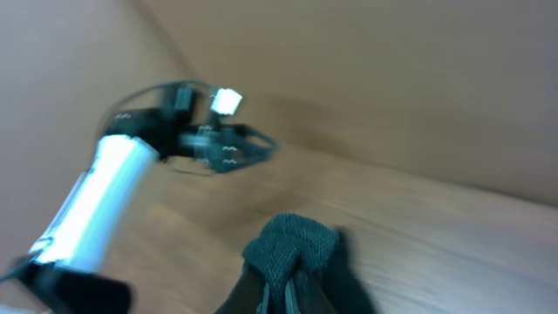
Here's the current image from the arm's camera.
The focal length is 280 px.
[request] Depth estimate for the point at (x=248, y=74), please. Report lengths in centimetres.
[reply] The depth is 74.7 cm.
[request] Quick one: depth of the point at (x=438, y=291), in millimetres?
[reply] The camera is 520 mm from the point at (x=438, y=291).
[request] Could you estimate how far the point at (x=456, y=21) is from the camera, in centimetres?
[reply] About 39.3 cm.
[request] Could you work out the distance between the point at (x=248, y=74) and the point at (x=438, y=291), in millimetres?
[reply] Best guess: 639 mm.
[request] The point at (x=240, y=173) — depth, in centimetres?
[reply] Looks like 92.6 cm.
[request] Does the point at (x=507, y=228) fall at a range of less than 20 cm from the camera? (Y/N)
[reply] N
